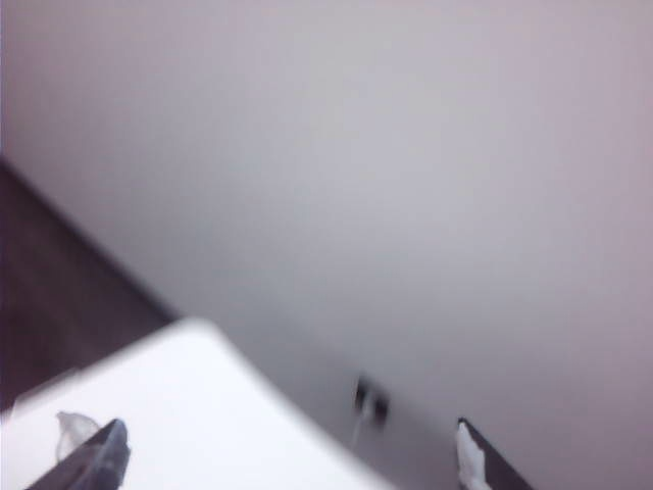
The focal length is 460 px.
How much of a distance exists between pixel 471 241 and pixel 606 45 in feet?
1.043

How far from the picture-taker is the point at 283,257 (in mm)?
1081

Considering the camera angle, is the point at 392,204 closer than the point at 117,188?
Yes

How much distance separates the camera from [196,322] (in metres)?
1.509

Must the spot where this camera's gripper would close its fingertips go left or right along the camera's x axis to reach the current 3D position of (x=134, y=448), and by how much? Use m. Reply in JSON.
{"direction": "left", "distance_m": 0.240}

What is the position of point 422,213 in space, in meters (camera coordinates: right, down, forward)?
(0.153, -0.050, 0.782)

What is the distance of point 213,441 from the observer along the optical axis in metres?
0.608

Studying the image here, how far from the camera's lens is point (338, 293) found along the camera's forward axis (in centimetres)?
100.2

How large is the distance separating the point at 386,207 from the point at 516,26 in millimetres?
348

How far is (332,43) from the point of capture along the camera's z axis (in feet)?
2.561

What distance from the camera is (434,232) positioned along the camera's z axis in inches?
30.69

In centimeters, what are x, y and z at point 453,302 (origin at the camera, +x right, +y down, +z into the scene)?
(21.0, 10.2, 80.3)

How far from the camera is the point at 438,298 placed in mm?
824

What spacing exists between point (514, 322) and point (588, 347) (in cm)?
10.7

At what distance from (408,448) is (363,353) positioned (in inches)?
9.14

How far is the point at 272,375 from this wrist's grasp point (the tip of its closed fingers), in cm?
128.2

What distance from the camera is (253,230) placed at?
1113 millimetres

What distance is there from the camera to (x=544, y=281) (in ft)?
2.230

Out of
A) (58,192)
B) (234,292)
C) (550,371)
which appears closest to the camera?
(550,371)

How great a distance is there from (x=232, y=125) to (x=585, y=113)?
0.705 meters

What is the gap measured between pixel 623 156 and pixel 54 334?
1718 millimetres

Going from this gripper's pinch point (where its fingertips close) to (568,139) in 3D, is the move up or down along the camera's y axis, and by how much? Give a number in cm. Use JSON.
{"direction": "up", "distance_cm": 17.0}

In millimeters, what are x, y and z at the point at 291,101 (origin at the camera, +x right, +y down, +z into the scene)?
(-78, -271, 887)

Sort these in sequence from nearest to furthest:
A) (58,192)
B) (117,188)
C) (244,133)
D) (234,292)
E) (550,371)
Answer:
(550,371) < (244,133) < (234,292) < (117,188) < (58,192)

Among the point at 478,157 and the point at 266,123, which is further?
the point at 266,123

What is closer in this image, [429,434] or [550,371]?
[550,371]

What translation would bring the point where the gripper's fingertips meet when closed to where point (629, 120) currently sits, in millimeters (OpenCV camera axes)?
(354, -180, 446)
